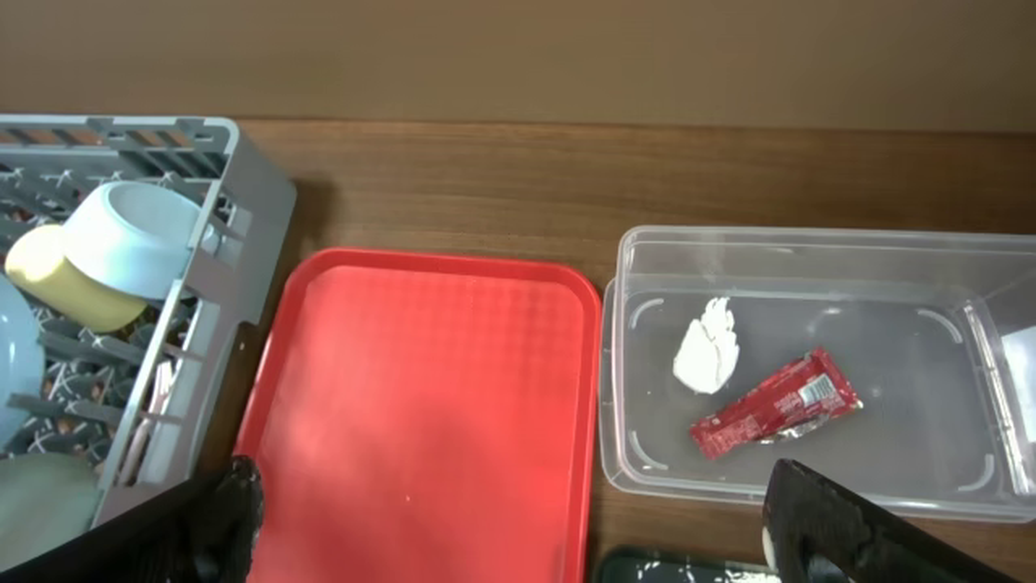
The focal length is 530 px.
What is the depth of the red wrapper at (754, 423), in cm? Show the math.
True span: about 13.3 cm
Edge pixels: (703, 452), (843, 375)
Apparent span = sqrt((843 - 703)^2 + (452 - 375)^2) = 160 px
Depth = focal length * true span / apparent span = 530 * 13.3 / 160 = 44.1 cm
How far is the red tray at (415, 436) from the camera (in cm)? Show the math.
True span: about 30.0 cm
Edge pixels: (247, 412), (592, 430)
Apparent span = sqrt((592 - 247)^2 + (430 - 412)^2) = 345 px
Depth = focal length * true span / apparent span = 530 * 30.0 / 345 = 46.1 cm
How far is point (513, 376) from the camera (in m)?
0.460
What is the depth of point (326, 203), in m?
0.556
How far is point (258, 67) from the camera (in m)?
0.540
